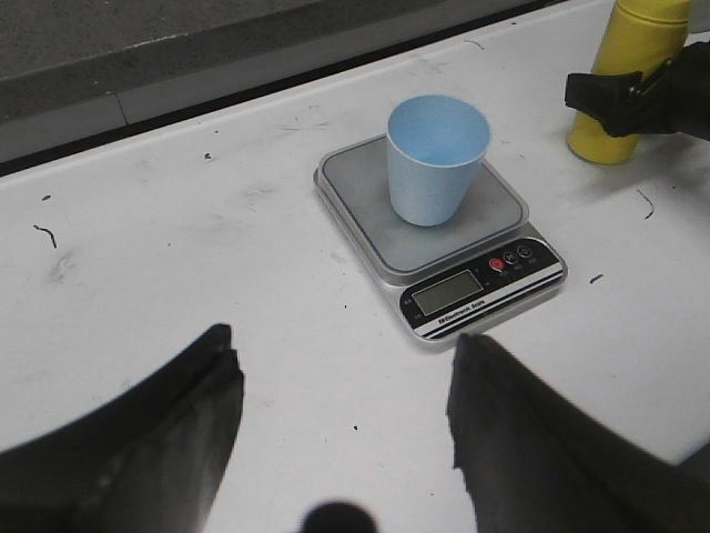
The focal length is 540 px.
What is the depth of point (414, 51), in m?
0.653
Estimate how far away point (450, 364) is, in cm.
40.9
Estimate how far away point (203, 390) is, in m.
0.093
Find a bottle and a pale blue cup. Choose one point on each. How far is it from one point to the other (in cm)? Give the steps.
Bottle: at (647, 30), depth ≈ 43.9 cm
Pale blue cup: at (437, 132), depth ≈ 42.9 cm
Offset in the image plane ≈ 18.8 cm
Depth offset = 43.9 − 42.9 = 1.0 cm
Total distance = √(offset in the image plane² + depth offset²) = √(18.8² + 1.0²) = 18.8 cm
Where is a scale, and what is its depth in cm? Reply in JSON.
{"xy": [464, 274], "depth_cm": 43.3}
